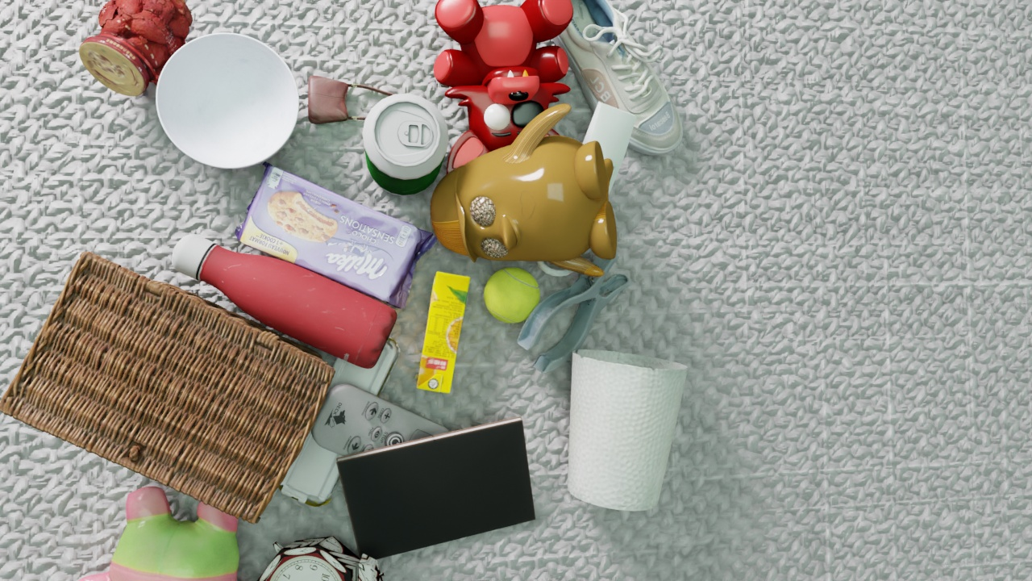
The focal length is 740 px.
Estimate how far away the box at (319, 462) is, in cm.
84.5
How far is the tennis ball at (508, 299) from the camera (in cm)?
86.3
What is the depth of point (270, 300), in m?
0.756
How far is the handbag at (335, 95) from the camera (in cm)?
86.3
